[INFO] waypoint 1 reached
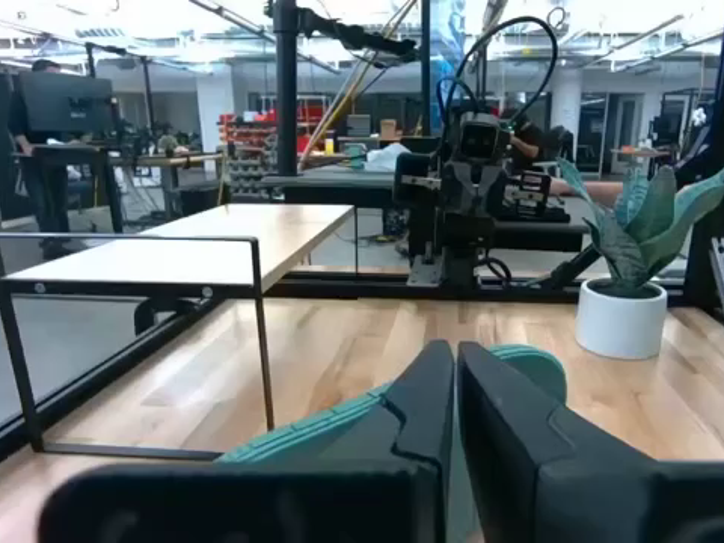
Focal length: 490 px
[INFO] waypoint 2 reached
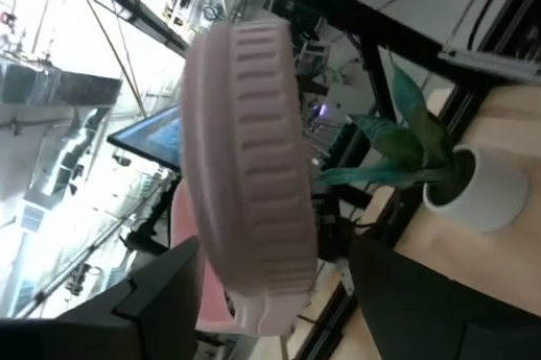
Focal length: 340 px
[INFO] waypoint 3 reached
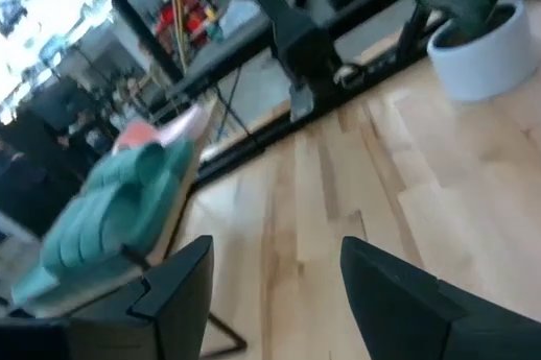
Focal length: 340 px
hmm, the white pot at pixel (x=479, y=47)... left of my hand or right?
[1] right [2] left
[1]
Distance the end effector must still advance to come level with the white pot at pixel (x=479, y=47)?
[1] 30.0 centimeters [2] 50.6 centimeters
[1]
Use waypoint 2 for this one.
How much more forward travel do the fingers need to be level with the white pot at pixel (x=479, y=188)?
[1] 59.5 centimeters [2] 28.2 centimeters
[2]
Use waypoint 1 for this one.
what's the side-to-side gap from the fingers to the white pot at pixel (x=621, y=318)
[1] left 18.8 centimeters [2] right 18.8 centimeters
[2]
